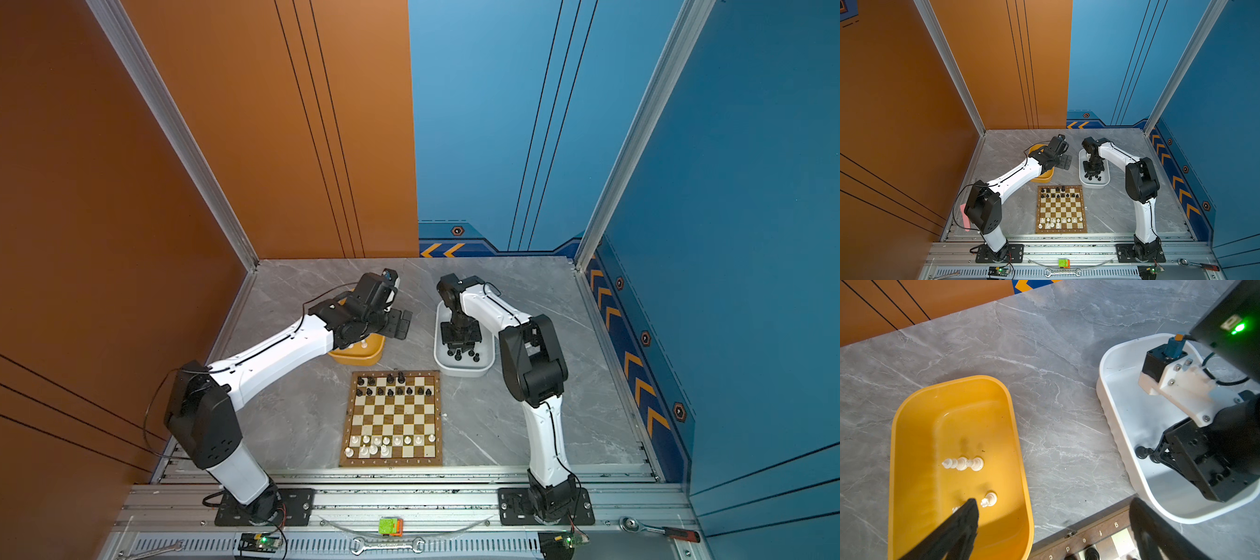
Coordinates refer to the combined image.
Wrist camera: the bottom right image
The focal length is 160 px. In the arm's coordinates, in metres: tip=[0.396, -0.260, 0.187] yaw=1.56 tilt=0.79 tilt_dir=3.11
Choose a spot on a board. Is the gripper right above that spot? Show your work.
Board: at (1093, 534)
Spot straight below the gripper: (1051, 486)
Error right in the image ≈ 0.060 m
Error up in the image ≈ -0.058 m
Image right, in the arm's axes = (cos(yaw), sin(yaw)) = (cos(1.56), sin(1.56)) = (0.011, 1.000)
Image up, in the arm's axes = (-sin(yaw), cos(yaw)) = (-1.000, 0.011)
Move = error right * image right + error up * image up = 0.060 * (0.011, 1.000) + (-0.058) * (-1.000, 0.011) = (0.059, 0.059) m
New position = tip + move = (0.396, -0.260) + (0.059, 0.059) = (0.455, -0.201) m
Distance to move = sqrt(0.059^2 + 0.059^2) = 0.083 m
Lined up (within 0.02 m)? 0.083 >= 0.02, so no
